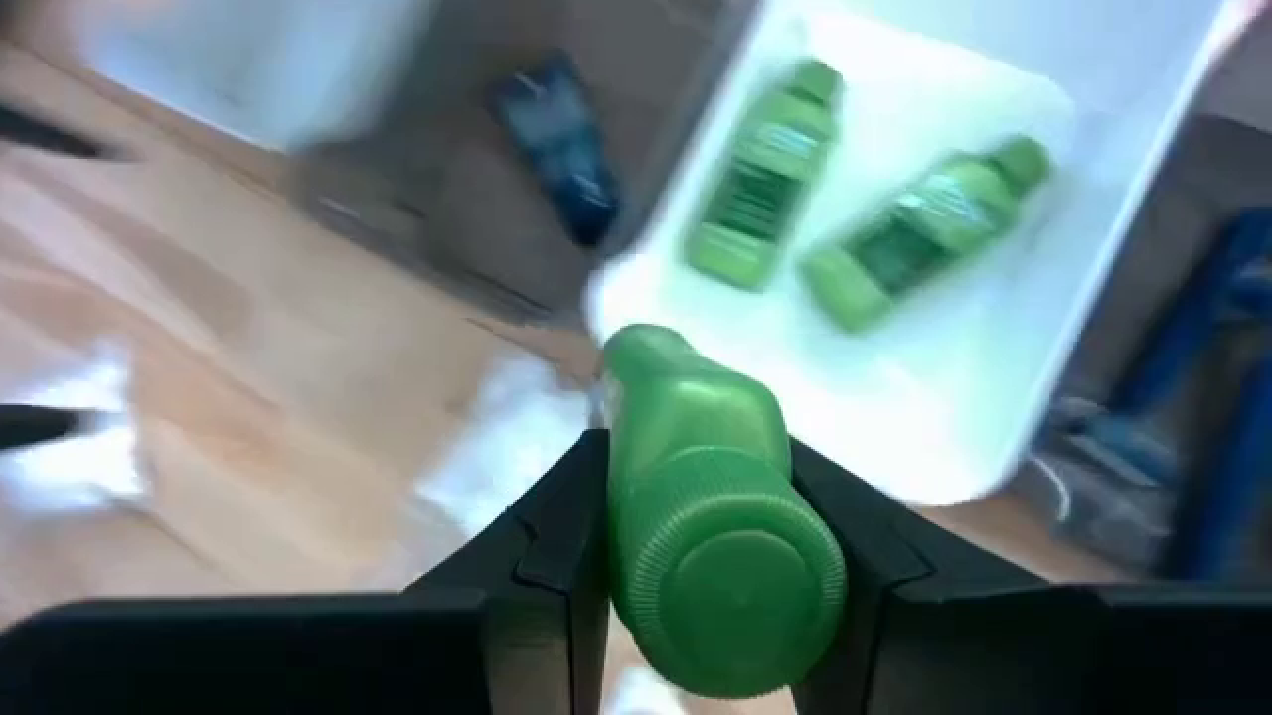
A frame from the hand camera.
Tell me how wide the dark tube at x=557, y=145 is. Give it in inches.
Approximately 1.5 in.

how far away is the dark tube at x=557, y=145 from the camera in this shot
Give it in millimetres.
Approximately 292 mm.

